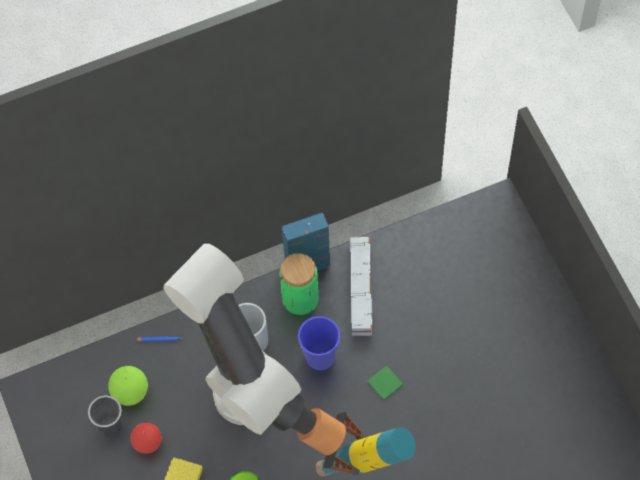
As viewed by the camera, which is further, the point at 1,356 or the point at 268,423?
the point at 1,356

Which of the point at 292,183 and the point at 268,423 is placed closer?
the point at 268,423

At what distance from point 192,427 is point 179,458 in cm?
6.9

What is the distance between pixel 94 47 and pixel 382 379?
1.527 meters

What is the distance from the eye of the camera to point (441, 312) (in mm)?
3417

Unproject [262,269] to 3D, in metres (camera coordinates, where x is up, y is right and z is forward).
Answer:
(-0.074, -0.144, 4.137)

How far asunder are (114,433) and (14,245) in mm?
553

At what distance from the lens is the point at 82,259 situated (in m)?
3.804

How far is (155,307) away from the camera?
13.449ft

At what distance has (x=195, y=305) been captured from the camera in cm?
287.8

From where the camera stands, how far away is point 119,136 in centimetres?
340.5

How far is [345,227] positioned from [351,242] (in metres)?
0.735

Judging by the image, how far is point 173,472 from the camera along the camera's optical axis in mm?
3256

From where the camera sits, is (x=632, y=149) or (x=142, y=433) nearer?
(x=142, y=433)

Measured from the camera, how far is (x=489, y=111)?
14.160 ft

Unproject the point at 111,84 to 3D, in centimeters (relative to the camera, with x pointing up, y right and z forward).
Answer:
(30.3, -40.7, 322.6)

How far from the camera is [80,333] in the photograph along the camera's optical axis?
4.074 metres
